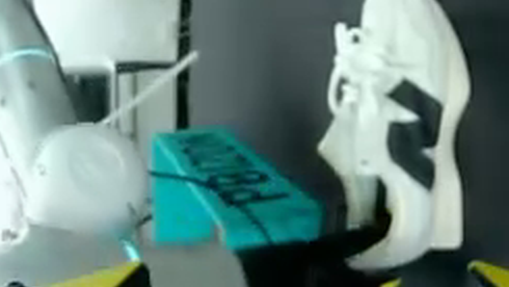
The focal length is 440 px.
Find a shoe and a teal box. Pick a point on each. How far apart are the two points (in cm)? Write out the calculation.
Shoe: pixel (399, 86), depth ≈ 40.1 cm
Teal box: pixel (264, 215), depth ≈ 59.0 cm
Offset in the image plane ≈ 22.4 cm
Depth offset = 59.0 - 40.1 = 18.9 cm
Straight-line distance = sqrt(offset in the image plane^2 + depth offset^2) = sqrt(22.4^2 + 18.9^2) = 29.3 cm
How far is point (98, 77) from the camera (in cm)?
263.5
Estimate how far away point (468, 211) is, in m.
0.412
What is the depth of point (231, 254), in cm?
30.1
